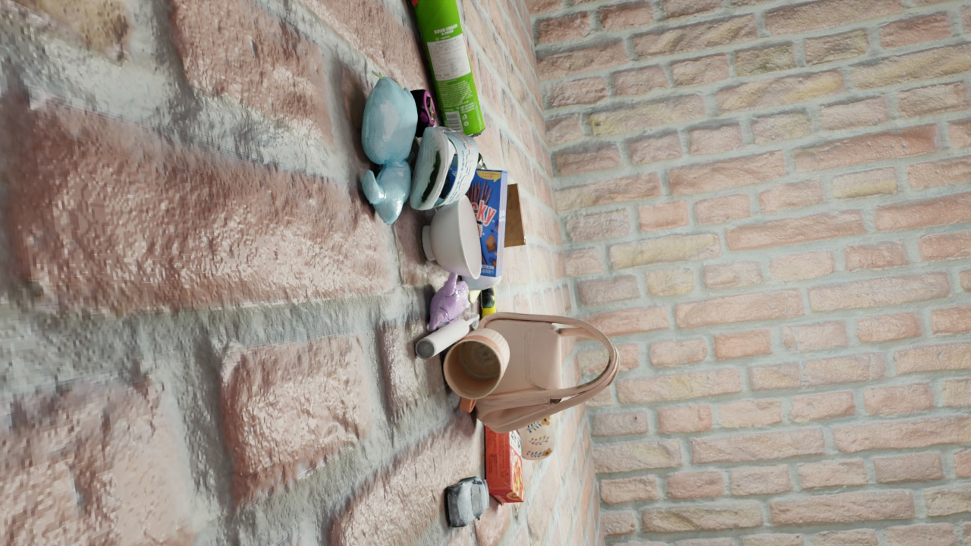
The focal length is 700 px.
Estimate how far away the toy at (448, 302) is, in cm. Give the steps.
Edges: (465, 281), (428, 330)
Actual size parallel to the image plane ≈ 8.4 cm
Size in the image = √((465 - 428)² + (330 - 281)²) = 61 px
Distance from the camera = focal length · actual size / size in the image = 700 · 8.4 / 61 = 96.4 cm
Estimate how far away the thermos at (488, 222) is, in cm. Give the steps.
Edges: (486, 168), (480, 291)
Actual size parallel to the image plane ≈ 19.5 cm
Size in the image = √((486 - 480)² + (291 - 168)²) = 123 px
Distance from the camera = focal length · actual size / size in the image = 700 · 19.5 / 123 = 111.0 cm
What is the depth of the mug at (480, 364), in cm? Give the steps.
Edges: (450, 388), (505, 339)
Actual size parallel to the image plane ≈ 10.6 cm
Size in the image = √((505 - 450)² + (388 - 339)²) = 74 px
Distance from the camera = focal length · actual size / size in the image = 700 · 10.6 / 74 = 100.3 cm
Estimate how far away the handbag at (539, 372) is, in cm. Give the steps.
Edges: (478, 419), (616, 348)
Actual size parallel to the image plane ≈ 24.7 cm
Size in the image = √((616 - 478)² + (419 - 348)²) = 155 px
Distance from the camera = focal length · actual size / size in the image = 700 · 24.7 / 155 = 111.5 cm
